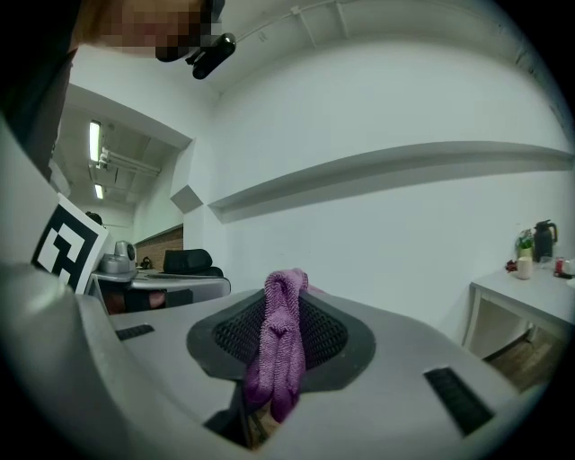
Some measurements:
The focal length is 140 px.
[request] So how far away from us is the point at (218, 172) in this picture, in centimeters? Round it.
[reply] 111 cm
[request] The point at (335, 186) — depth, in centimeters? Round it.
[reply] 82 cm
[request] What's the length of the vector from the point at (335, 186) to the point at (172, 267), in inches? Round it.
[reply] 48 in
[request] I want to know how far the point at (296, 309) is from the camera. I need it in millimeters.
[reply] 99 mm
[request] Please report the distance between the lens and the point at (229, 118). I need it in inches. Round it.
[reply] 46 in
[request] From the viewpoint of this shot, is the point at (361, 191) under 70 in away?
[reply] Yep
